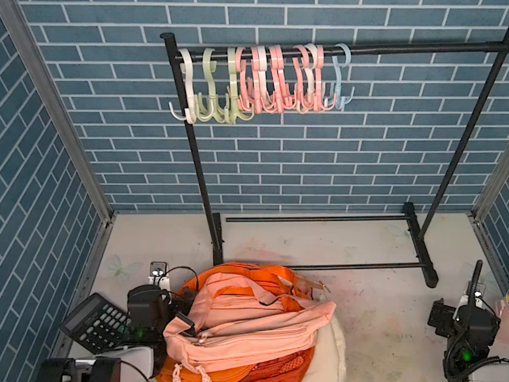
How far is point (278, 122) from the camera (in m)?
1.029
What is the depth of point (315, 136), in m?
1.059
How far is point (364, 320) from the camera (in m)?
0.997
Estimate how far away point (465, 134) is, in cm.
87.5
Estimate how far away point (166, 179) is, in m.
1.173
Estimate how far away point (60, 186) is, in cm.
101.9
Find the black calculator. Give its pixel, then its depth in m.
(100, 325), 0.956 m
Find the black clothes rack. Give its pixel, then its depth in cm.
(214, 220), 122.1 cm
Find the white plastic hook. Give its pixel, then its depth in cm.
(189, 116), 72.4 cm
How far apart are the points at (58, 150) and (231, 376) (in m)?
0.743
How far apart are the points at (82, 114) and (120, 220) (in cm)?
33.9
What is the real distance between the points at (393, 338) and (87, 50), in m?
0.982
